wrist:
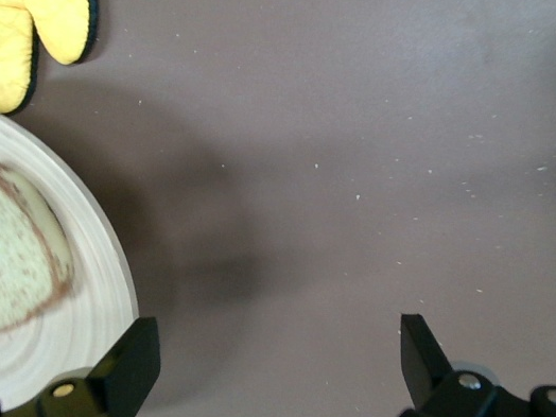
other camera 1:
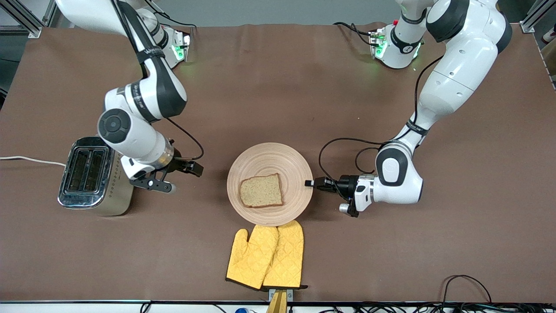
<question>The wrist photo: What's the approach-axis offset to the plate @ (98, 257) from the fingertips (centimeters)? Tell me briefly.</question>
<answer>Looks like 12.5 cm.</answer>
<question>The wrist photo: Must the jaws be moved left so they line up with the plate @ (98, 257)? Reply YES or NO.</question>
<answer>YES</answer>
